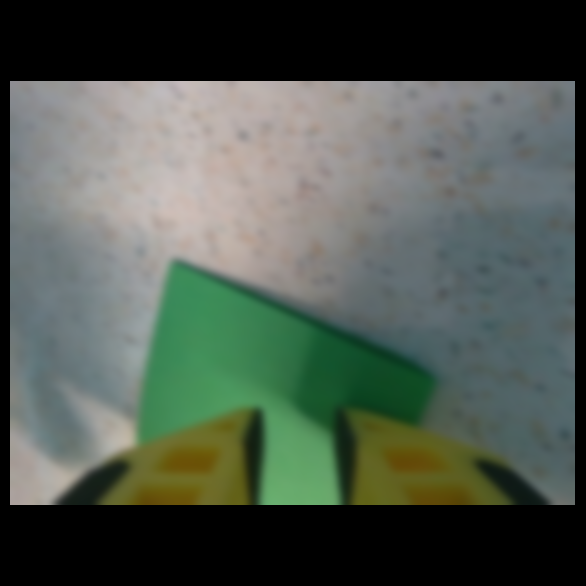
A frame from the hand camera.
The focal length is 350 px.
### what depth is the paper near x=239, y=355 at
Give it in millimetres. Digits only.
116

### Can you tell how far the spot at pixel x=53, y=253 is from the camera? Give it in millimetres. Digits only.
169

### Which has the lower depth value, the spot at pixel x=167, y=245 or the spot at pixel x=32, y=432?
spot at pixel x=167, y=245

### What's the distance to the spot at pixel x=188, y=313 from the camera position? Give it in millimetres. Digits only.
127

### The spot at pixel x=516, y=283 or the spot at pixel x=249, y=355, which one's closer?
spot at pixel x=516, y=283

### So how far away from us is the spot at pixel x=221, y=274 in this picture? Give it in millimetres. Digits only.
120

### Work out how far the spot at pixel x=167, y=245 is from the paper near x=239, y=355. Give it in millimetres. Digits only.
52

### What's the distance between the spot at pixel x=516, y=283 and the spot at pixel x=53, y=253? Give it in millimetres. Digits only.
193

